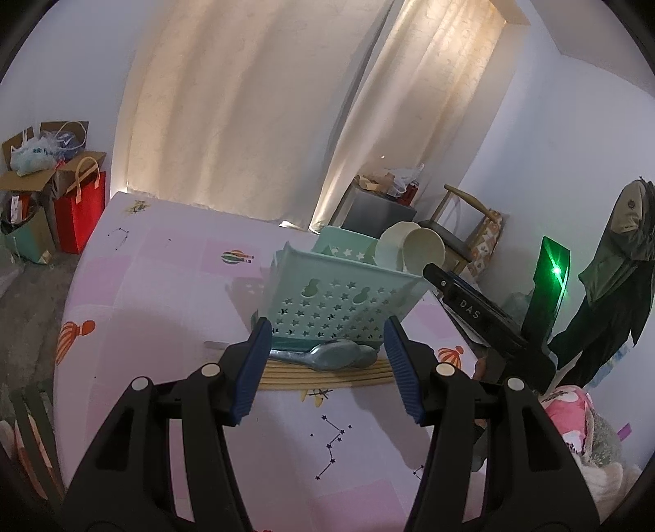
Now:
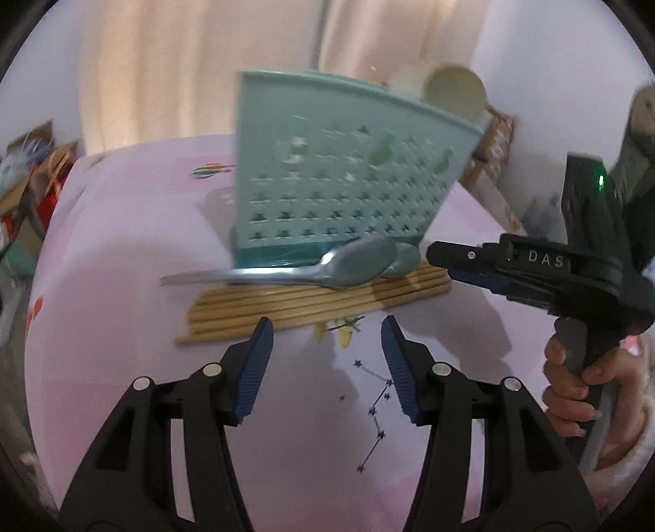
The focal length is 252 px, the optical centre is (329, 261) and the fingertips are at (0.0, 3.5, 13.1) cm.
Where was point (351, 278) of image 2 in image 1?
[328, 365]
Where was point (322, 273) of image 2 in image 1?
[310, 359]
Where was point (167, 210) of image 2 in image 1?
[203, 286]
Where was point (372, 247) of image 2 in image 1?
[345, 348]
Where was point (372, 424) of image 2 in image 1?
[327, 454]
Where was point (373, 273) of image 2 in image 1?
[343, 364]
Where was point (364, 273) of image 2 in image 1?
[338, 363]
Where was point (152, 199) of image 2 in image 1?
[190, 272]
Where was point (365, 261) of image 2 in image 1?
[339, 355]
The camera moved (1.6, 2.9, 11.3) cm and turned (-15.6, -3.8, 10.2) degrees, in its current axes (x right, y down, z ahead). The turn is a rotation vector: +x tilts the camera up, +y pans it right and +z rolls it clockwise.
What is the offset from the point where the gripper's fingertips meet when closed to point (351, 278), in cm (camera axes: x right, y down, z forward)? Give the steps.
Match in image 1: (328, 365)
Lens distortion: too large to triangulate
Depth ≈ 19.5 cm
Right of the camera = (x − centre x) × depth ÷ focal length = (351 − 329) × 19.5 ÷ 252 = 1.7 cm
Down from the camera = (y − centre y) × depth ÷ focal length = (278 − 261) × 19.5 ÷ 252 = 1.3 cm
From the fingertips = (right, down, depth) − fingertips = (1.7, 1.3, 19.5) − (0.0, 3.5, 13.1) = (1.7, -2.2, 6.4) cm
Between the fingers? no
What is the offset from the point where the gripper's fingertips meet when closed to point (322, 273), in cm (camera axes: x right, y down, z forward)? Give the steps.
Match in image 1: (310, 359)
Lens distortion: small
Without the rotation = (310, 359) rotated by (15.6, 3.8, -10.2) degrees = (338, 286)
Disparity in x = 338 − 322 = 16 px
Pixels from centre = 338 − 329 = 9 px
Depth = (focal length × move right − pixels from centre × move ahead) ÷ disparity = (252 × 1.6 − 9 × 11.3) ÷ 16 = (403.2 − 101.7) ÷ 16 = 301.5 ÷ 16 = 18.8 cm
Right of the camera = (x − centre x) × depth ÷ focal length = (322 − 329) × 18.8 ÷ 252 = -0.5 cm
Down from the camera = (y − centre y) × depth ÷ focal length = (273 − 261) × 18.8 ÷ 252 = 0.9 cm
From the fingertips = (right, down, depth) − fingertips = (-0.5, 0.9, 18.8) − (0.0, 3.5, 13.1) = (-0.5, -2.6, 5.7) cm
Between the fingers? no
